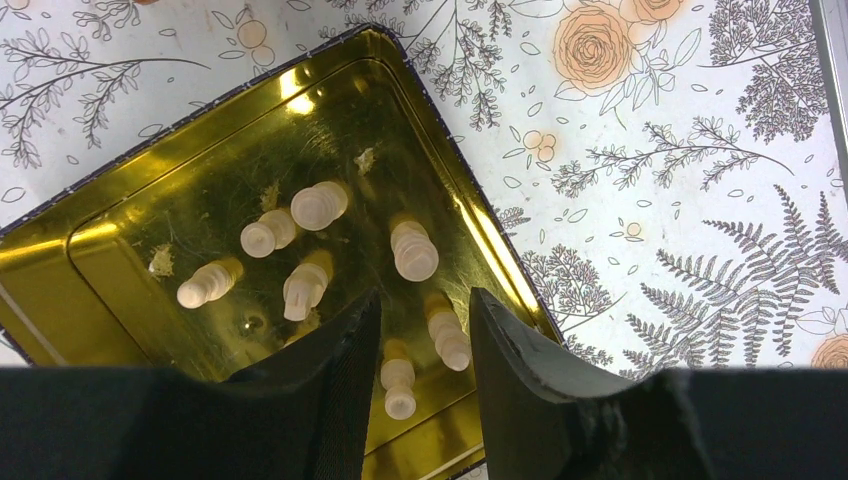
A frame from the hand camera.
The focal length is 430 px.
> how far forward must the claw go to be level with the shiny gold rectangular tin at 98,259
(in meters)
0.038 meters
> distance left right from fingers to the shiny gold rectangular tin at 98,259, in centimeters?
14.9 centimeters left
